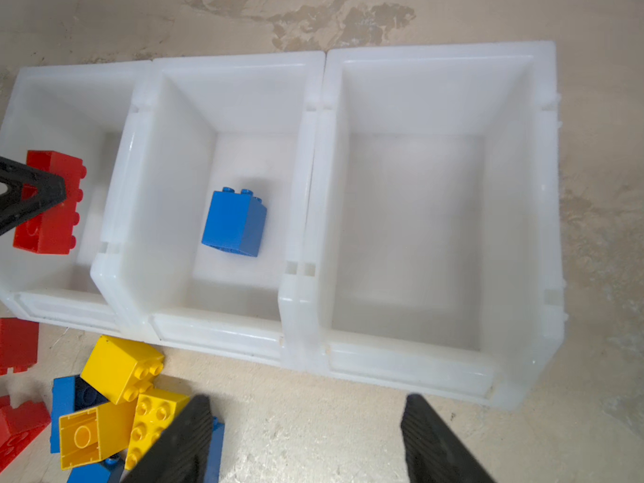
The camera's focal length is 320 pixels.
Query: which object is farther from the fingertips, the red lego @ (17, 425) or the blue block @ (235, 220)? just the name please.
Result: the red lego
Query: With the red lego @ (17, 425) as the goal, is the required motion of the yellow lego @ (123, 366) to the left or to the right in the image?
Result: left
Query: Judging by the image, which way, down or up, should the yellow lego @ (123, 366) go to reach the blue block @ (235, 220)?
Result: up
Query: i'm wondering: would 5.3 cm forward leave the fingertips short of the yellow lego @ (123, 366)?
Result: yes
